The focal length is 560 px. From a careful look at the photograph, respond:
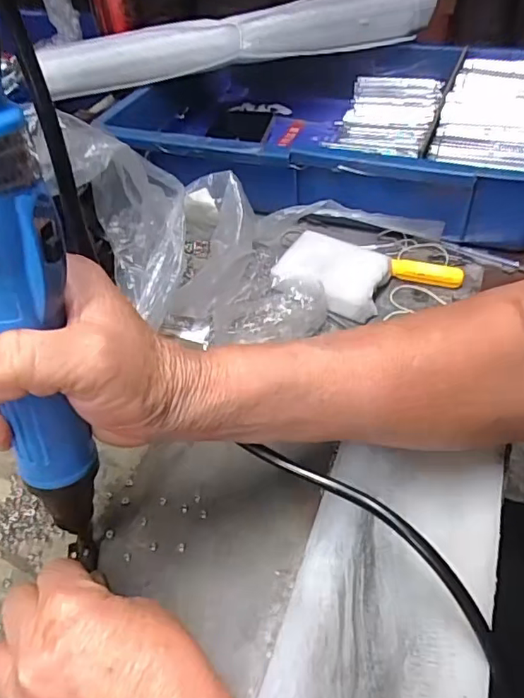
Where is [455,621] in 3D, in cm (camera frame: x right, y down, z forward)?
(9.1, 12.8, 26.5)

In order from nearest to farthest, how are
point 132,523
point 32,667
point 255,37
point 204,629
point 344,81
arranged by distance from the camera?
point 32,667
point 204,629
point 132,523
point 255,37
point 344,81

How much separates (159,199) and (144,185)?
16mm

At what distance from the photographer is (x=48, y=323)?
0.196m

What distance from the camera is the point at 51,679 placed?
0.704ft

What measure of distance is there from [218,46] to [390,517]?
50.2 cm

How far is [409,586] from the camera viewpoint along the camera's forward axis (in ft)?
0.917

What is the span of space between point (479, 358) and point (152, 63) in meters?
0.458

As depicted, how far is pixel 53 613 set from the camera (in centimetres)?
22.4

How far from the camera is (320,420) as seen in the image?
0.262 m

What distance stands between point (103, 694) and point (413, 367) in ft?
0.605

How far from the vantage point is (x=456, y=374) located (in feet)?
0.850

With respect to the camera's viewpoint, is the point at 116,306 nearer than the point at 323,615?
Yes

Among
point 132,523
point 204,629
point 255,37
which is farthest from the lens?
point 255,37

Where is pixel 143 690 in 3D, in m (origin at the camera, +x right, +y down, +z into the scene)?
(-0.045, 0.130, 0.214)

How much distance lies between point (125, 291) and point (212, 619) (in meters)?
0.237

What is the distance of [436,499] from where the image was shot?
0.312m

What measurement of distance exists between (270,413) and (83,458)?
0.277 ft

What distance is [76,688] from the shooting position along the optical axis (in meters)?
0.214

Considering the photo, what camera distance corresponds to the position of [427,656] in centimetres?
25.8

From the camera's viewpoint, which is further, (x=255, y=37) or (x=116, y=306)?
(x=255, y=37)

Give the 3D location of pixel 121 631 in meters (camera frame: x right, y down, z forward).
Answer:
(-0.056, 0.113, 0.225)

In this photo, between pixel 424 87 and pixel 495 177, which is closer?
pixel 495 177
